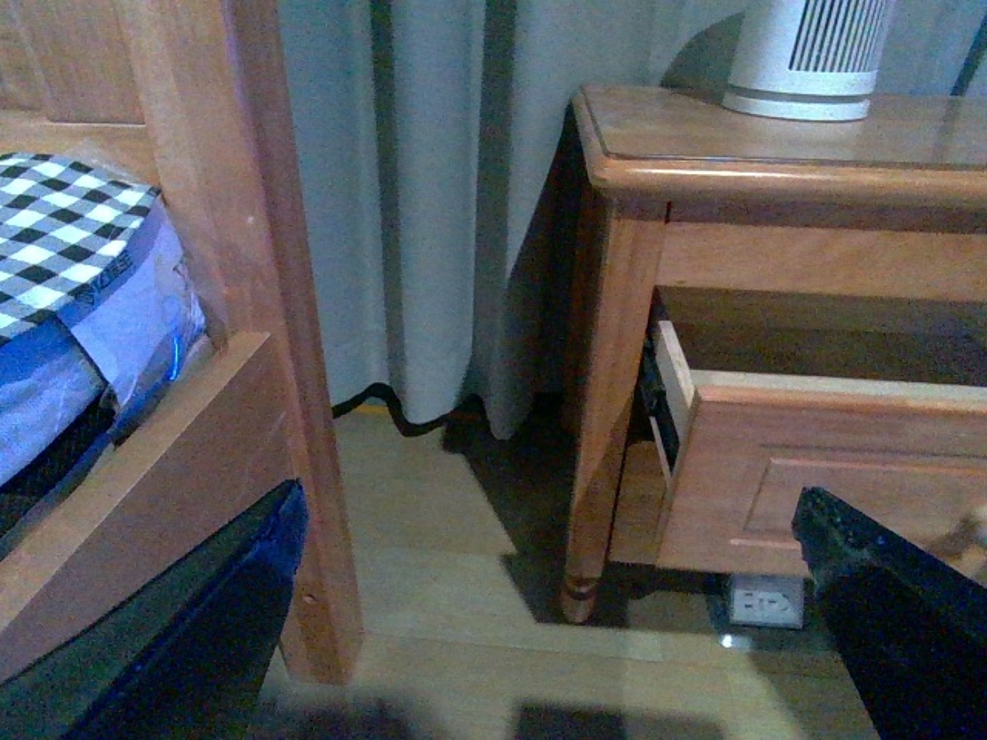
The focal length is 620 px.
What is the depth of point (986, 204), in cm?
37.4
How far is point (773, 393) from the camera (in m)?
0.338
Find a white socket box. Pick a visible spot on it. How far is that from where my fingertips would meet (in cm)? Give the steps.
Where the fingertips would meet: at (547, 508), depth ≈ 10.2 cm
White socket box: at (764, 602), depth ≈ 65.2 cm
Forward = object depth − fingertip depth = 65.2 − 10.2 = 55.0 cm
Right of the fingertips ≈ 28.0 cm
Down from the fingertips ≈ 21.7 cm
Total distance = √(forward² + right² + down²) = √(55.0² + 28.0² + 21.7²) = 65.4 cm
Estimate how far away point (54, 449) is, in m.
0.265
